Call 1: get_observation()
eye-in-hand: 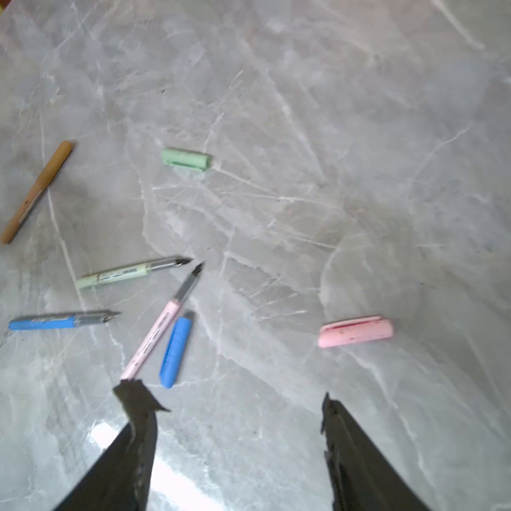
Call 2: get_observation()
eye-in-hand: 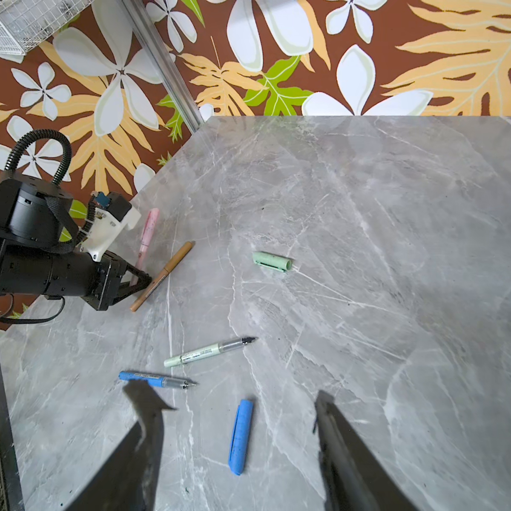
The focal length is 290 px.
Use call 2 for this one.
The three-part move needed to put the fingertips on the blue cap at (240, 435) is 5 mm right, 179 mm down and 109 mm forward.
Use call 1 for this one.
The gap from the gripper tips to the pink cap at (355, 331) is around 170 mm.
